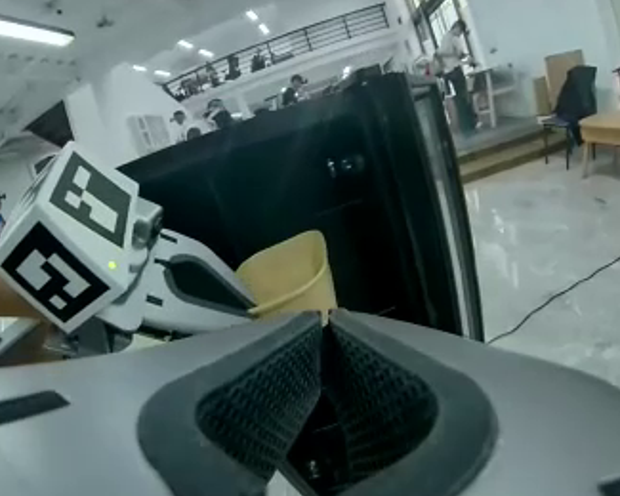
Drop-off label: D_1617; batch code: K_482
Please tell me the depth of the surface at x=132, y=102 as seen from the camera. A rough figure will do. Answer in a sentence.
The distance from the camera to the surface at x=132, y=102 comes out to 11ft.

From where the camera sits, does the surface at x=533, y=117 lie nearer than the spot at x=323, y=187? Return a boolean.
False

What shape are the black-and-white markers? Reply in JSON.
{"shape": "square"}

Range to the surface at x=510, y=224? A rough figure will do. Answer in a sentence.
Relative to the camera, the surface at x=510, y=224 sits at a depth of 6ft.

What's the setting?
It is a large, bright indoor room with a shiny floor and a railed upper level.

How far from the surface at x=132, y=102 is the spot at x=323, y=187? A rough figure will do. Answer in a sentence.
From the spot at x=323, y=187 to the surface at x=132, y=102 it is 14ft.

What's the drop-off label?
The drop-off label is D_1617.

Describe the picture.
A gripper's jaws are in the foreground, with another gripper carrying black-and-white markers holding a yellowish cup-like object in front of a large dark panel, and people in the room behind.

